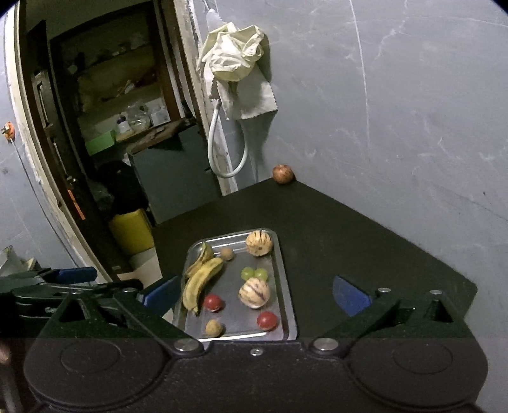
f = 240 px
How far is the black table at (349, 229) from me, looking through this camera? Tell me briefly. Around 20.2 inches.
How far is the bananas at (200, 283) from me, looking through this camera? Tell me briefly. Around 16.5 inches.
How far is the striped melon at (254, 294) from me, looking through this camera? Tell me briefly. Around 14.3 inches.
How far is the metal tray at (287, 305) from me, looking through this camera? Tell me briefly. Around 14.4 inches.
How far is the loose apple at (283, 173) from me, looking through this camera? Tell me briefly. Around 28.5 inches.
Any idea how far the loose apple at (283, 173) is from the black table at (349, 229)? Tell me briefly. 11.7 inches or so.
